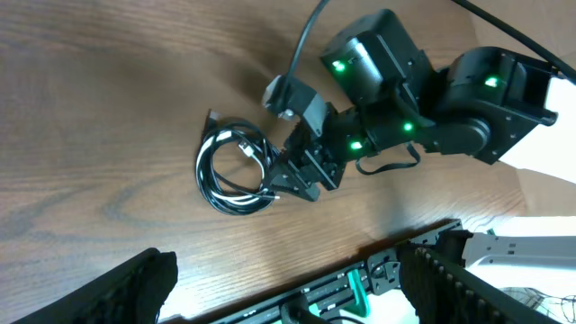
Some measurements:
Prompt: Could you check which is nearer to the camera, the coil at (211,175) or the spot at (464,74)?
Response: spot at (464,74)

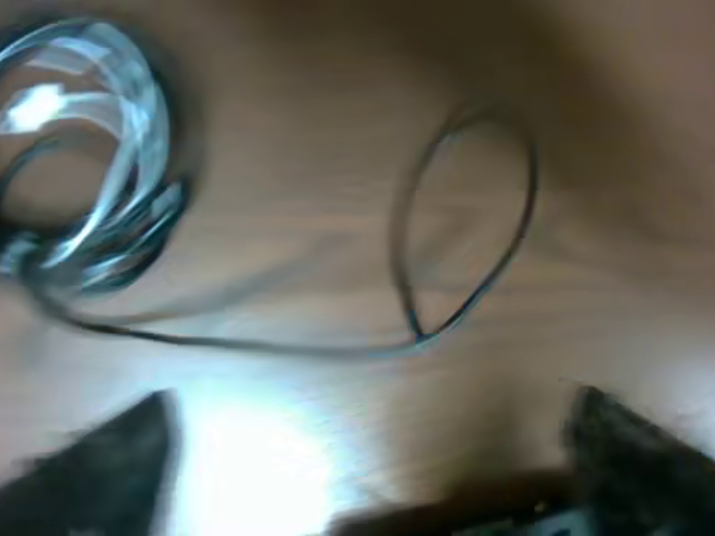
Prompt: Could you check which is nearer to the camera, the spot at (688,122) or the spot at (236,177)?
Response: spot at (236,177)

